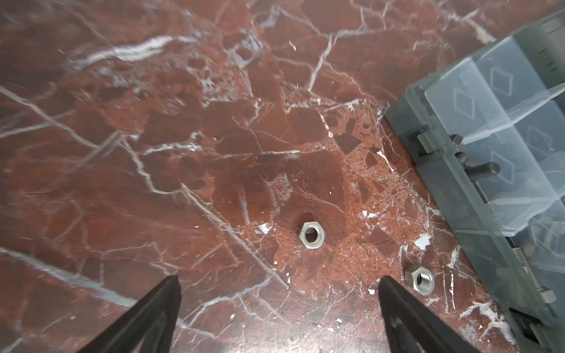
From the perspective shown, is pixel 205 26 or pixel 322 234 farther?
pixel 205 26

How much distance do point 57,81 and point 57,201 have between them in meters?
0.115

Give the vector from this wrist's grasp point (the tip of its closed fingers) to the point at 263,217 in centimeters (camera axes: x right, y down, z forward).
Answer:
(-1.8, -1.1, 10.7)

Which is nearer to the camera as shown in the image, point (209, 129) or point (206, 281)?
point (206, 281)

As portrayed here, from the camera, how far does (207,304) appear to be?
18.1 cm

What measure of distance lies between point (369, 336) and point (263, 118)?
0.234 metres

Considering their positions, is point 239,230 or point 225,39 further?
point 225,39

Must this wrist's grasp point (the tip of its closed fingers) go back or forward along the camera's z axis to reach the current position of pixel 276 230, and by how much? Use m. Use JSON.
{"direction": "forward", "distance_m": 0.106}

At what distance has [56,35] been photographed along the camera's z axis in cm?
20.8

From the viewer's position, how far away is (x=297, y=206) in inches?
8.16

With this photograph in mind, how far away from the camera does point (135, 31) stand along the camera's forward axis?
219 mm

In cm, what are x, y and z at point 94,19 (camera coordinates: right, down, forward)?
(-20.5, -16.0, 21.6)

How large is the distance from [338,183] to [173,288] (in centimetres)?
17.4

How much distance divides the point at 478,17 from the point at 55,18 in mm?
535

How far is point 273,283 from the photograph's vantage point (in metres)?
0.191

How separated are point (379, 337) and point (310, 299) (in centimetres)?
7.7

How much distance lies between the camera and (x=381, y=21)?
26.4 centimetres

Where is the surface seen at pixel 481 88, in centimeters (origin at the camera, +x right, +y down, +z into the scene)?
(19.4, -7.9, 19.1)

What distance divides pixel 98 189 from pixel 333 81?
269 millimetres

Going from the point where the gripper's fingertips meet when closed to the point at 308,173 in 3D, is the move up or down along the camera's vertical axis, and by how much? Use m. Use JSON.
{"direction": "up", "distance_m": 0.054}

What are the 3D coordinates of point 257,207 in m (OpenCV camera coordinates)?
(-0.024, 0.030, 0.202)

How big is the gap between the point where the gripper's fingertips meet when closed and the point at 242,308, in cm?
11.6

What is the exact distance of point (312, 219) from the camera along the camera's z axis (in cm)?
20.7

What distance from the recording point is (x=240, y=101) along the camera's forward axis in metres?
0.220

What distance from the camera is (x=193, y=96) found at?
0.214m
